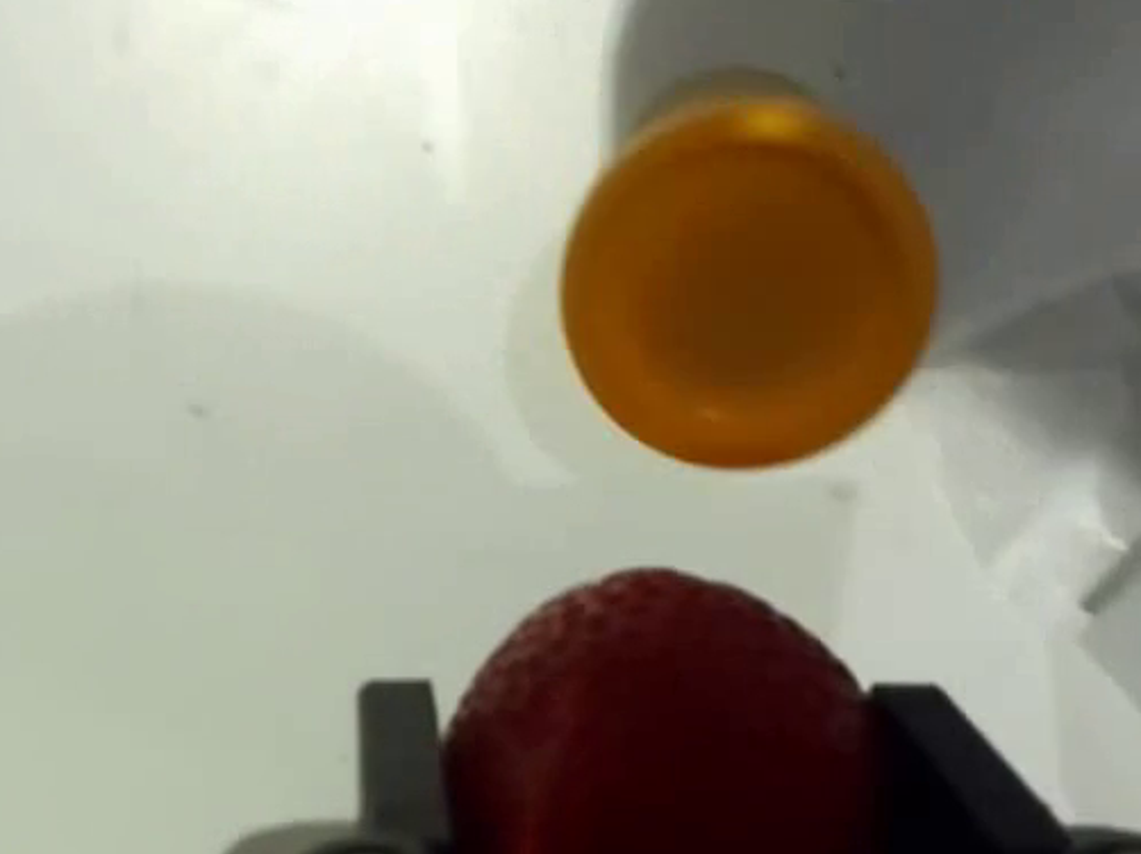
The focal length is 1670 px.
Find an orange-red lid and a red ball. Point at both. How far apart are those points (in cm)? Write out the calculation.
Orange-red lid: pixel (746, 273), depth ≈ 22.4 cm
Red ball: pixel (655, 727), depth ≈ 14.4 cm
Gap across the image ≈ 5.9 cm
Depth gap = 22.4 - 14.4 = 8.0 cm
Distance = √(gap across the image² + depth gap²) = √(5.9² + 8.0²) = 9.9 cm
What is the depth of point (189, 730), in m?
0.343
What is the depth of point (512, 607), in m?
0.315
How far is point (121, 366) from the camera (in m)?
0.306
